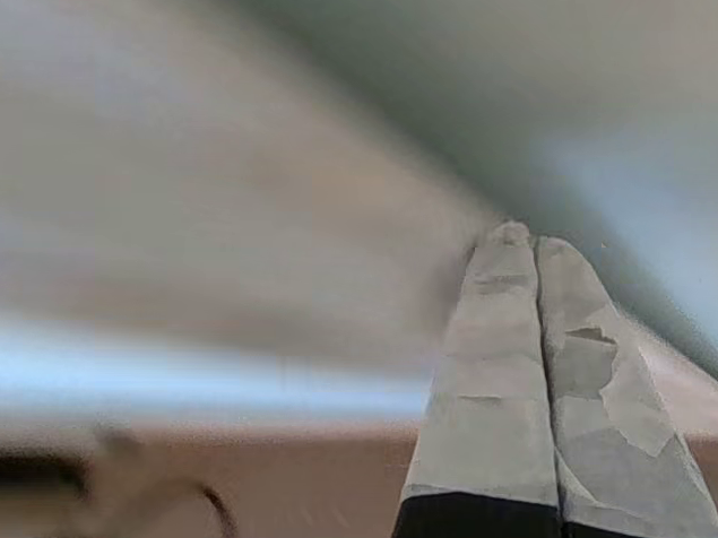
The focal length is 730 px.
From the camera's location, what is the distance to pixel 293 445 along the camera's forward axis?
103.0 centimetres

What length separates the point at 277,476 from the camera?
103.3 cm

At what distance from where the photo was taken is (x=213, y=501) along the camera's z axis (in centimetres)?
108.1

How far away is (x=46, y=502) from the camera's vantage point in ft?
3.72

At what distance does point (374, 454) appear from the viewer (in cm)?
96.3

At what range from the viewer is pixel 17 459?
117.4 cm

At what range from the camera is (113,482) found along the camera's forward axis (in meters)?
1.19
